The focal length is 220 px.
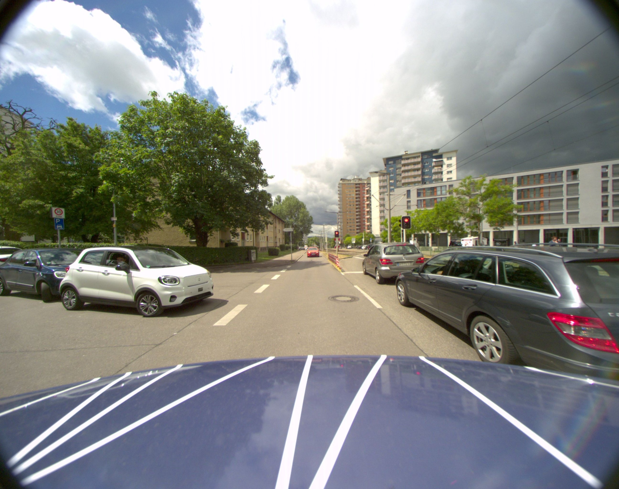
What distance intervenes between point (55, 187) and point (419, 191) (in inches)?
2611

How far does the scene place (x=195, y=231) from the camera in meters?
17.7

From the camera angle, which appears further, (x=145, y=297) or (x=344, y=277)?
(x=344, y=277)

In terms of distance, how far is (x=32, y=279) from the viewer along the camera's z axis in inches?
245

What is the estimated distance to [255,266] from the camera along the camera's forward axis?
17.1 metres

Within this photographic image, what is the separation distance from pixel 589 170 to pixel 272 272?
213 feet

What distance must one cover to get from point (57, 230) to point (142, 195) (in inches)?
321

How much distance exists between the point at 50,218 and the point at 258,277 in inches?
599

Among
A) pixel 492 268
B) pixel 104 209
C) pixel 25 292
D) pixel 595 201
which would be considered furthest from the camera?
pixel 595 201

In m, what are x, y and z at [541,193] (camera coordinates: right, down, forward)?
(47.98, -11.04, 45.10)

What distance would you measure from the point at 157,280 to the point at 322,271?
9820 mm

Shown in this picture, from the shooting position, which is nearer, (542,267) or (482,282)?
(542,267)

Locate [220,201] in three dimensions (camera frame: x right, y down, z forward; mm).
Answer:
(-6538, -3250, 15678)

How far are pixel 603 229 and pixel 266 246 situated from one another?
6799cm

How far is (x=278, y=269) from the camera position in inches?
617

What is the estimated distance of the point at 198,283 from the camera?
5365mm

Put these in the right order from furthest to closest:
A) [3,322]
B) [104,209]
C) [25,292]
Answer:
[104,209] → [25,292] → [3,322]

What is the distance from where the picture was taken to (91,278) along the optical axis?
16.5 feet

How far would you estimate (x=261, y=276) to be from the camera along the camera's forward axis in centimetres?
1195

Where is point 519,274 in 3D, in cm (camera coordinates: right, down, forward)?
(229, 30, 238)

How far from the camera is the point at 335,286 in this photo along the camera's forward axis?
342 inches

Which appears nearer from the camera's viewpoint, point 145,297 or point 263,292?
point 145,297

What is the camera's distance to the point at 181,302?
4900 mm
